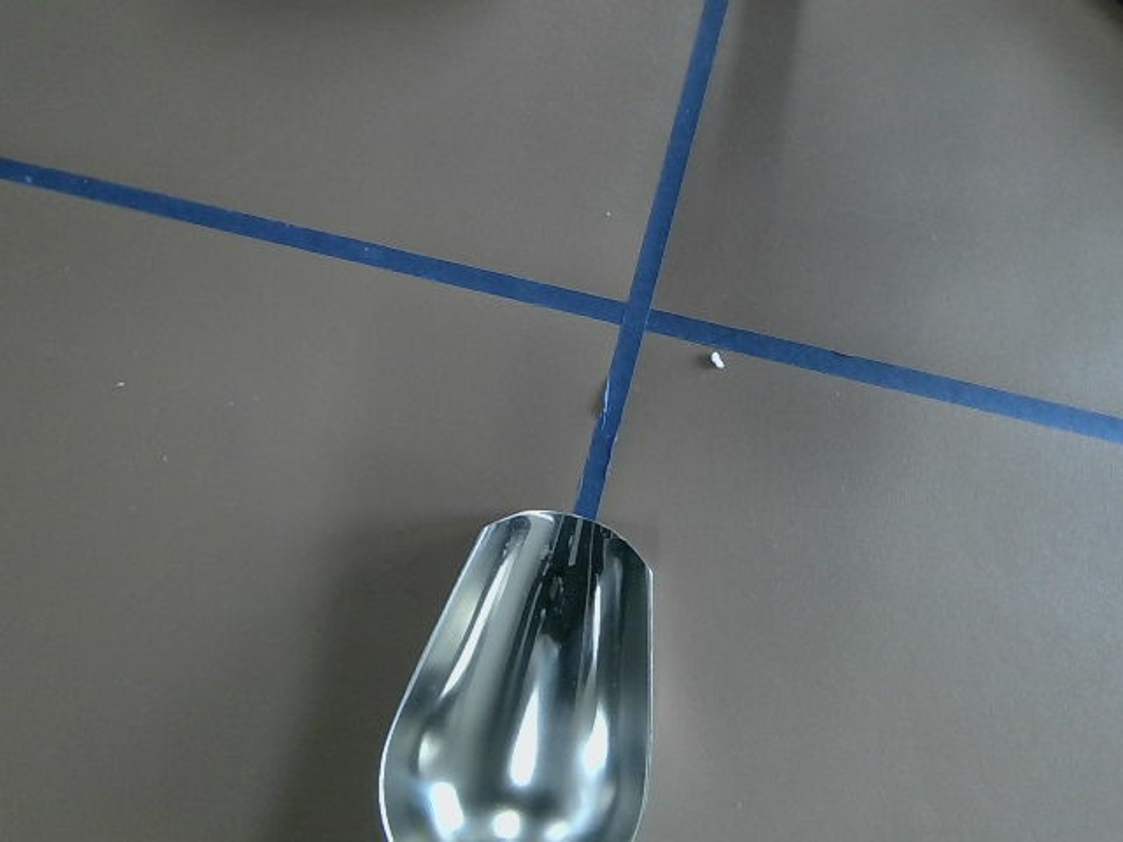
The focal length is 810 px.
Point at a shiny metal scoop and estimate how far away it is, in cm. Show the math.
Pixel: (520, 732)
Endpoints: (413, 677), (650, 677)
Apparent size = 650 - 413 = 237 px
True size ≈ 9.2 cm
Distance from the camera = focal length × true size / apparent size = 810 × 9.2 / 237 = 31.4 cm
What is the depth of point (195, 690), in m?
0.345
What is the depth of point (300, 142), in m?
0.368
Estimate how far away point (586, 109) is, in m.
0.361
